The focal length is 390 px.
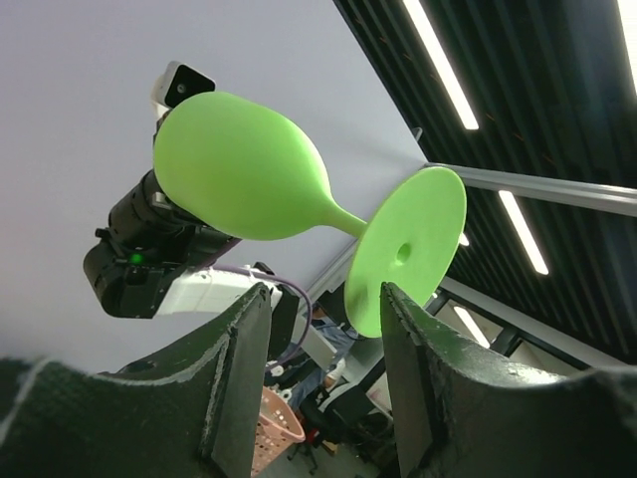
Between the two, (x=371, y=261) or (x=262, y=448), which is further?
(x=262, y=448)

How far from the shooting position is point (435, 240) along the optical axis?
163mm

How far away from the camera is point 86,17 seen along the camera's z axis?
0.637 metres

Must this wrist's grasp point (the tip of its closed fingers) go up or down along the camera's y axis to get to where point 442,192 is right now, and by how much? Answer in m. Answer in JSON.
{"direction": "up", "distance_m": 0.037}

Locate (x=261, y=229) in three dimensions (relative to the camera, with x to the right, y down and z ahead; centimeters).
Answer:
(-3.4, -0.5, 21.0)

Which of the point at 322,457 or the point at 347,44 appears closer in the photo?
the point at 347,44

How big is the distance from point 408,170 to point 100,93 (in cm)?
70.2

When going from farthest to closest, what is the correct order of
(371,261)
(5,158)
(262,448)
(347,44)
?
(262,448) > (347,44) > (5,158) > (371,261)

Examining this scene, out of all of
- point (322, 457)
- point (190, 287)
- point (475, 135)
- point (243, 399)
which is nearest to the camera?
point (243, 399)

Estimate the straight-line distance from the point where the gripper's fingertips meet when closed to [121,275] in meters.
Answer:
0.292

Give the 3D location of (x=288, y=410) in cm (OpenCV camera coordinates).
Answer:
(-10.5, 50.8, 115.1)

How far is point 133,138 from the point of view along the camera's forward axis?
2.343 feet

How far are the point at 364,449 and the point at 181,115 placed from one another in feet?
14.946

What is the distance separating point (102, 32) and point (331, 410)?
13.478ft

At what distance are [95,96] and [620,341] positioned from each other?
4.127 meters

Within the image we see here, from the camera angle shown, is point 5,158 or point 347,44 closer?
point 5,158

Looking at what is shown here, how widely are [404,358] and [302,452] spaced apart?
4.442 metres

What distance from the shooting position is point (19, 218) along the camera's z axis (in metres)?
0.672

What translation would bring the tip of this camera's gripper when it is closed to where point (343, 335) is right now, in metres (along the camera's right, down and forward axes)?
(0.055, 0.246, 0.931)

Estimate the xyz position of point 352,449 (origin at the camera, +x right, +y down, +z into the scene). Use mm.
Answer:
(312, 2240, 4122)

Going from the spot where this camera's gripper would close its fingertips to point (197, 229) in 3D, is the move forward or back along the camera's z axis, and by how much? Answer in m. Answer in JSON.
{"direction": "forward", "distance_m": 0.247}

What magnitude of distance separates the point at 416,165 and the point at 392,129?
0.408 feet

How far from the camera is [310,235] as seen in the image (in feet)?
3.032

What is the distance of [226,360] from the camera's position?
0.083m

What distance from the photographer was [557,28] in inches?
69.06

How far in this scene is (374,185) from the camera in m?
0.969

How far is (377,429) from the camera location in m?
4.096
